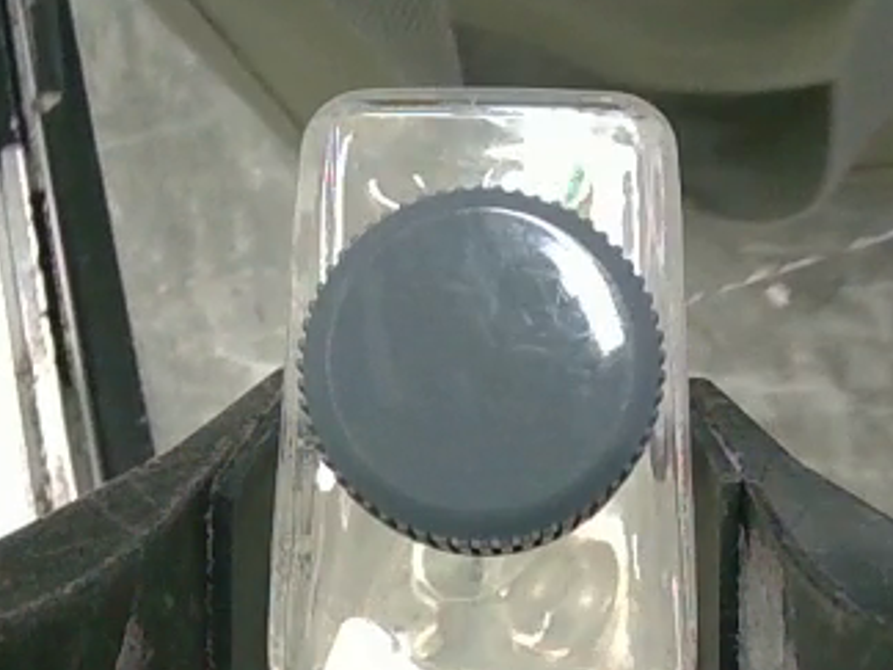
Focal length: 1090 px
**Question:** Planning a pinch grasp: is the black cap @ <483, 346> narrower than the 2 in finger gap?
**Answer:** Yes

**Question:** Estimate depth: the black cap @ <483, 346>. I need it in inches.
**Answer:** Roughly 4.1 in

